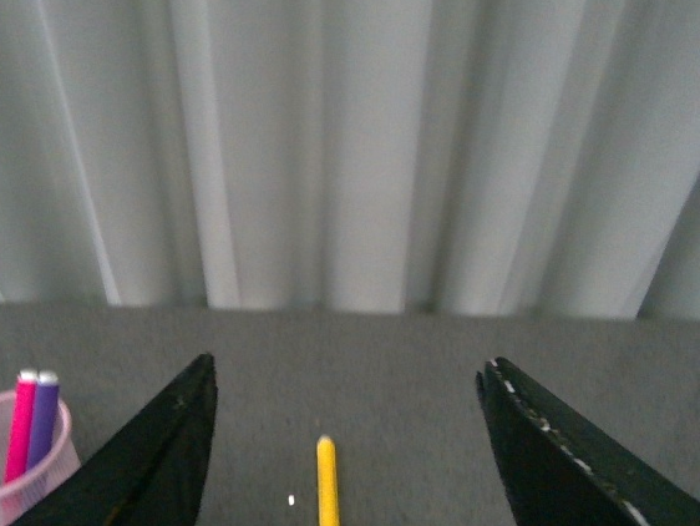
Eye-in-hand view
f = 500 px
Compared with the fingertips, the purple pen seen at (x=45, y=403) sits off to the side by 7.5 inches left.
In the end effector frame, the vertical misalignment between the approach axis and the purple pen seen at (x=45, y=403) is 7.7 inches down.
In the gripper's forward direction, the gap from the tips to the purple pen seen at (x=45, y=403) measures 6.9 inches.
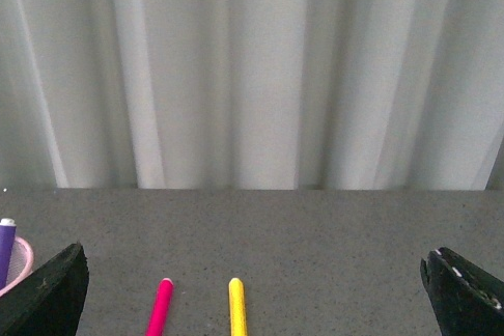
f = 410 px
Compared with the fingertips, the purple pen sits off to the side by 7.7 inches left.
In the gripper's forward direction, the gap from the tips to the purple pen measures 8.0 inches.
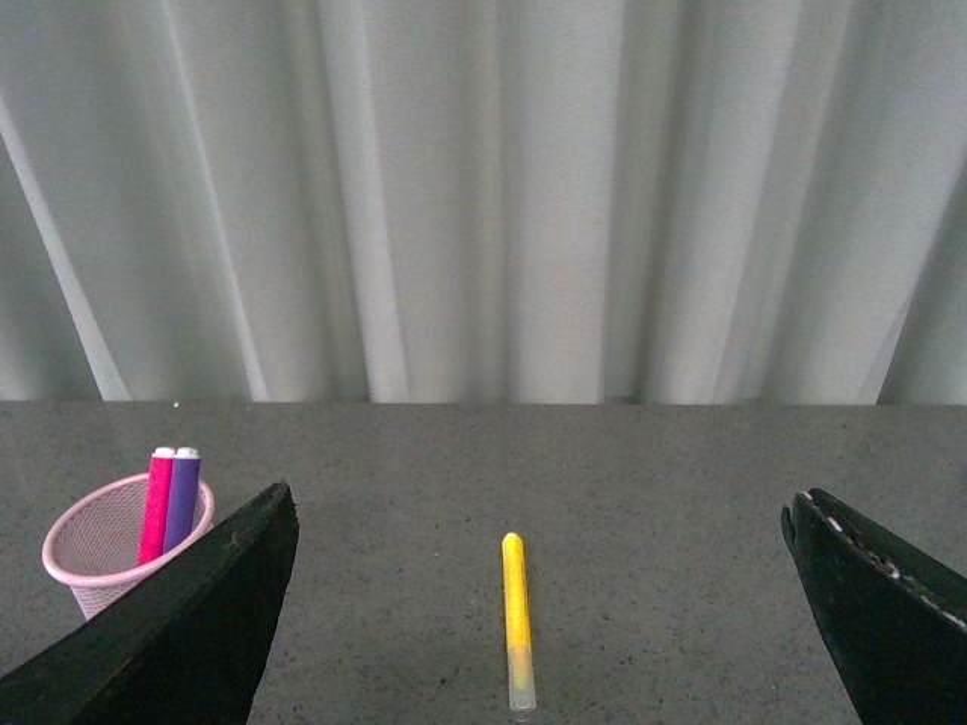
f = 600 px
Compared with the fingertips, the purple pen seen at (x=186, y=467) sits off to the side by 7.6 inches left.
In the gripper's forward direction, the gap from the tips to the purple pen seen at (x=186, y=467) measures 8.4 inches.
